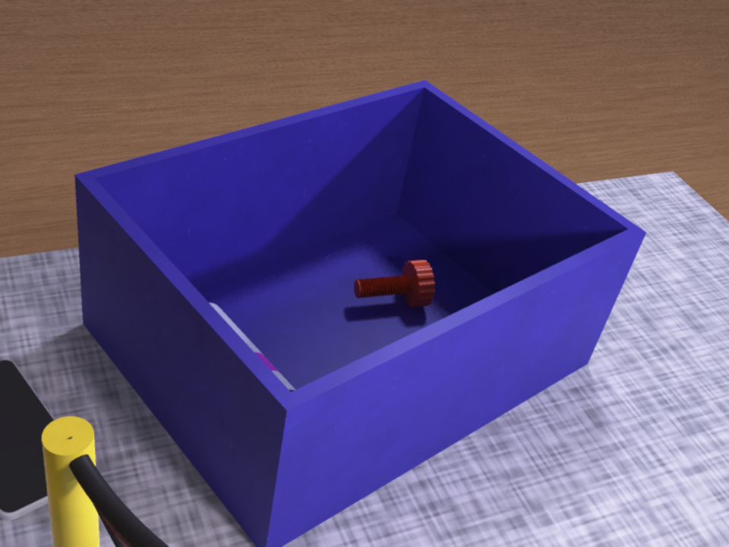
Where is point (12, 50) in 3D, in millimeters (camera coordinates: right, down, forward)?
(-993, -629, 2564)

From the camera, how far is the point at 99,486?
465 millimetres

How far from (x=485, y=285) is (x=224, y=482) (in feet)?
1.30

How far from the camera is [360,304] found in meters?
0.94

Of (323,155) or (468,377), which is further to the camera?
(323,155)

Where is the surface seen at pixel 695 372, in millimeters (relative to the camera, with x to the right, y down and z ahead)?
(343, 103, 941)

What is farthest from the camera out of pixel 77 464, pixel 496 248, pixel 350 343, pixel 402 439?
pixel 496 248

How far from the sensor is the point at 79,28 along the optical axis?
8.938ft

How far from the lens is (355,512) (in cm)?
74.3

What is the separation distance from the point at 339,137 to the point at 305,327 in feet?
0.64

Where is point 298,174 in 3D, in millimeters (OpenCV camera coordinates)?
(-67, -100, 914)

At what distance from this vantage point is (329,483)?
0.70m

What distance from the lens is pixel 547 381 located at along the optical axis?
2.882 feet

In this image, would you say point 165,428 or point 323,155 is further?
point 323,155

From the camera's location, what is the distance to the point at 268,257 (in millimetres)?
962

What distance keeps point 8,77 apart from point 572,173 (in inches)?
61.58

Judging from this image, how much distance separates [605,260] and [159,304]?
383 millimetres

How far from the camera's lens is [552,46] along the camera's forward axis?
316.2cm

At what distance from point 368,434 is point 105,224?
0.27 metres

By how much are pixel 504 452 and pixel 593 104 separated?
225.2 centimetres

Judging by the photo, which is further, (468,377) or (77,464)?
(468,377)

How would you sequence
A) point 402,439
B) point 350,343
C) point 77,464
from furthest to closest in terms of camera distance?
1. point 350,343
2. point 402,439
3. point 77,464

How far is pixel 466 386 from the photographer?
0.76 meters
